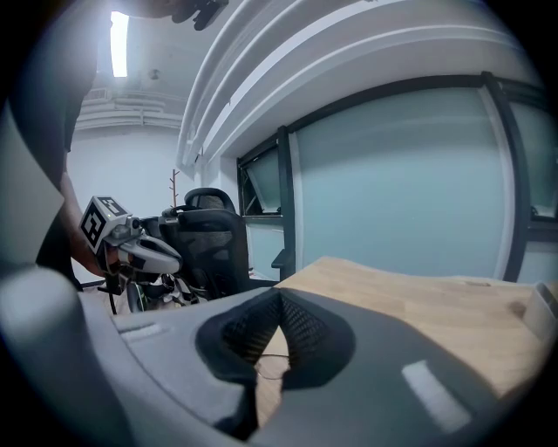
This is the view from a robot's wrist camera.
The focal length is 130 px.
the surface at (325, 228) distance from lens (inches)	42.0
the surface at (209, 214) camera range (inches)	15.1
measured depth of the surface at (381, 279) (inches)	15.4
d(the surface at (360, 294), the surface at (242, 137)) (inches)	64.0
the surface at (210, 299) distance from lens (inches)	19.6
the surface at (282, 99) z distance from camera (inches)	30.9
